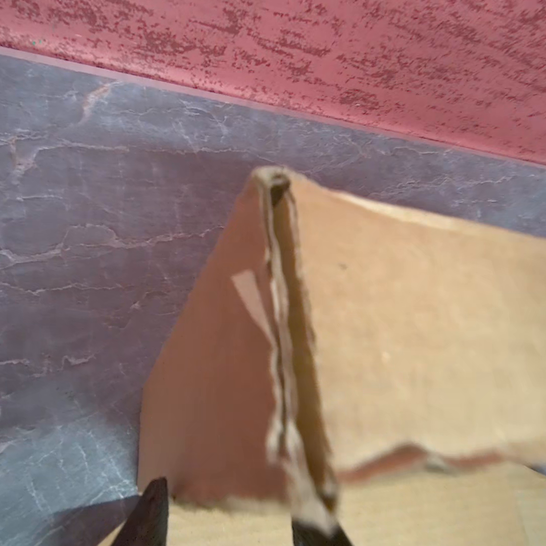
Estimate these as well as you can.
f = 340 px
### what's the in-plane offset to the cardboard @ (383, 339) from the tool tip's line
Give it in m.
0.03 metres right, then 0.06 metres up.

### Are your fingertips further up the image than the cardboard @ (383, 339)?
No.

